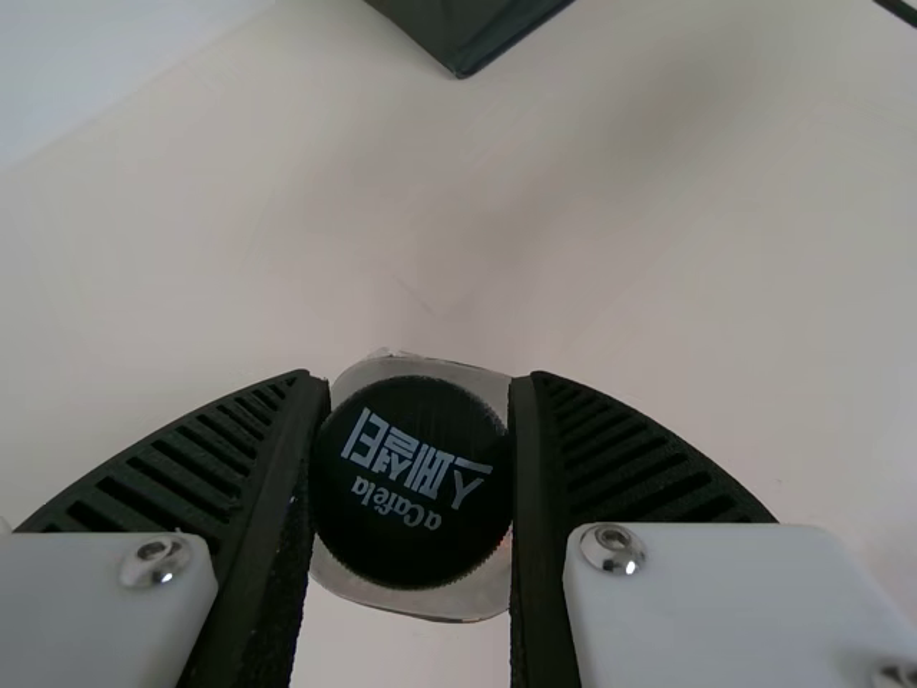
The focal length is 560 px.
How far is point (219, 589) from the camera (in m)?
0.069
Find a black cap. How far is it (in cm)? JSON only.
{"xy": [411, 462], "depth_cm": 10.2}
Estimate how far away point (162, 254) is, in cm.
32.3
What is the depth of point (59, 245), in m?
0.322
